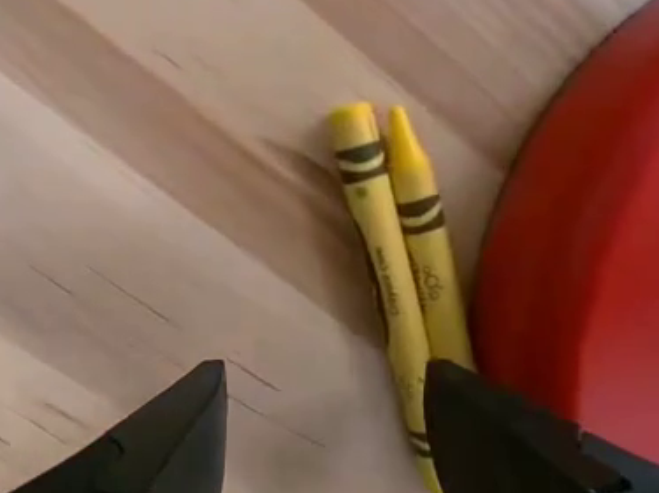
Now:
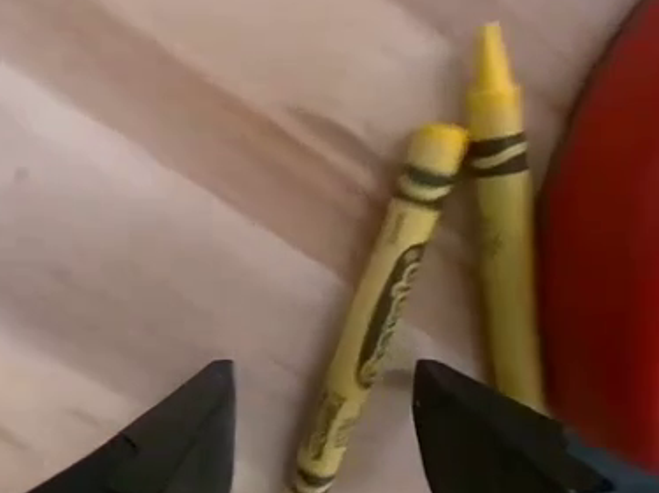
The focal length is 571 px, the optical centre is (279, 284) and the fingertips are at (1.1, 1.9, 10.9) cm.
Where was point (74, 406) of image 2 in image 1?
[51, 401]
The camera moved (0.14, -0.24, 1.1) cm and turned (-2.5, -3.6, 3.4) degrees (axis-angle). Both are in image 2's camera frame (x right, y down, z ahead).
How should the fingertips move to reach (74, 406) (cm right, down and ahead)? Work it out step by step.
Same point in image 1: (51, 401)
Lens distortion: small
Corrected for the turn = (51, 401) rotated by (2.5, 3.6, -3.4) degrees = (100, 385)
Parallax in x = 100 - 74 = 26 px
Pixels from centre = 100 - 279 = -179 px
Depth = (focal length * move right - pixels from centre * move ahead) / parallax = (571 * 0.14 - (-179) * 1.1) / 26 = (79.94 - (-196.9)) / 26 = 276.84 / 26 = 10.6 cm
Right of the camera = (x - centre x) * depth / focal length = (74 - 279) * 10.6 / 571 = -3.8 cm
Down from the camera = (y - centre y) * depth / focal length = (406 - 284) * 10.6 / 571 = 2.3 cm
Offset = (right, down, depth) - fingertips = (-3.8, 2.3, 10.6) - (1.1, 1.9, 10.9) = (-4.9, 0.4, -0.3) cm
Would closing now pinch that exact spot? maybe
